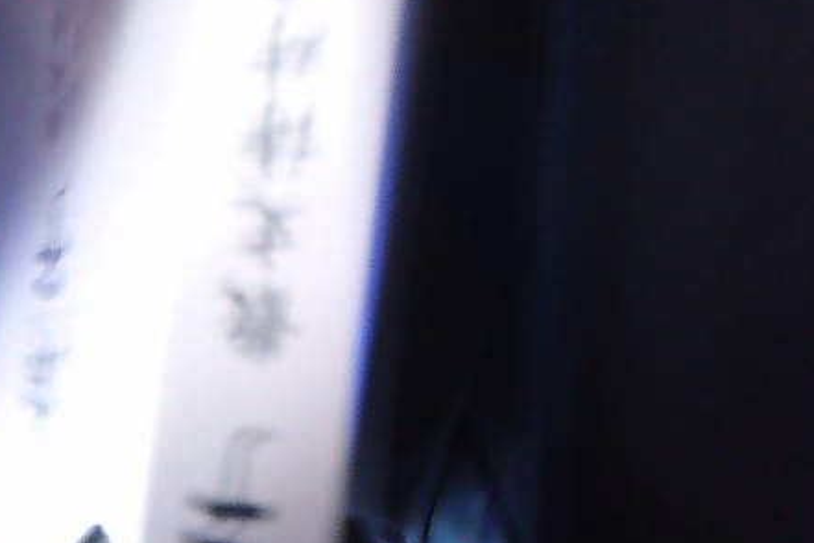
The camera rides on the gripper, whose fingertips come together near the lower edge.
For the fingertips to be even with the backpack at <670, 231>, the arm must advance 3.3 cm.
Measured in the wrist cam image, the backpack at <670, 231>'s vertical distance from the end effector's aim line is 2.0 cm up.
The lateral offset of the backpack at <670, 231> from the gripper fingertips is 5.6 cm to the right.
